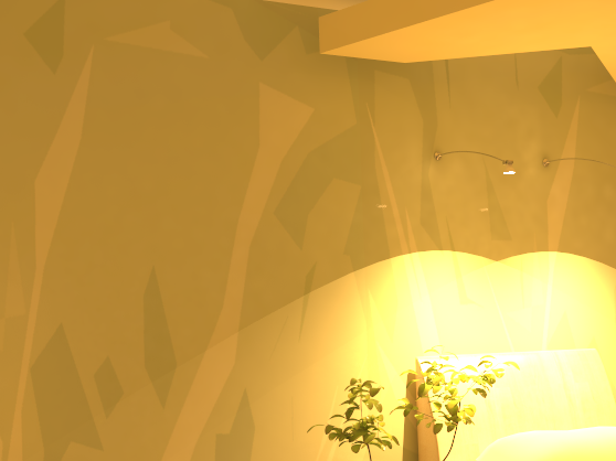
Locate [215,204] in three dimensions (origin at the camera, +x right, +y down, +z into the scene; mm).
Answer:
(-370, -102, 3952)

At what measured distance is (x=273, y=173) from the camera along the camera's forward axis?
4.08 metres

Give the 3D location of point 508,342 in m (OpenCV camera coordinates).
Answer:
(0.93, 0.52, 4.52)

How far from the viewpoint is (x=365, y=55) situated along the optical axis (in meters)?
4.12

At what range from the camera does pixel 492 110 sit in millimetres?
4621

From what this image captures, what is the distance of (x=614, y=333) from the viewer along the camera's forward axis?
189 inches

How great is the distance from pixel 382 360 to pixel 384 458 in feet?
1.39

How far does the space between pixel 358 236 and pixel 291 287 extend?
0.39 metres

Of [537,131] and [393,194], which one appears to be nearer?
[393,194]

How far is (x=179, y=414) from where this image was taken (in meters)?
3.78

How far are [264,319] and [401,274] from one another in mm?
688

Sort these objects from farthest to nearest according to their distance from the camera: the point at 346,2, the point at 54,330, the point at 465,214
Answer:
the point at 465,214 → the point at 346,2 → the point at 54,330

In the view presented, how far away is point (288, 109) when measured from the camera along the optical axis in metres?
4.14

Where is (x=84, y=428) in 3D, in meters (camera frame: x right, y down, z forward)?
(-0.84, 0.74, 3.61)

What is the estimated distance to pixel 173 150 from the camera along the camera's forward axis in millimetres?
3899

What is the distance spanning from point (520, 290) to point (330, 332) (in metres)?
1.03

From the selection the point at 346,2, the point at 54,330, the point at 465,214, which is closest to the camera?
the point at 54,330

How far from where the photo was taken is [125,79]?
384 cm

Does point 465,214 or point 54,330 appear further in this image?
point 465,214

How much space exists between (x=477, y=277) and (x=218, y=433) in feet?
4.69

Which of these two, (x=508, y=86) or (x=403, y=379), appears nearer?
(x=403, y=379)

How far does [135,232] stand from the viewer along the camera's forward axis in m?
3.79

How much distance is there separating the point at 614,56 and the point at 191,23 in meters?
1.80
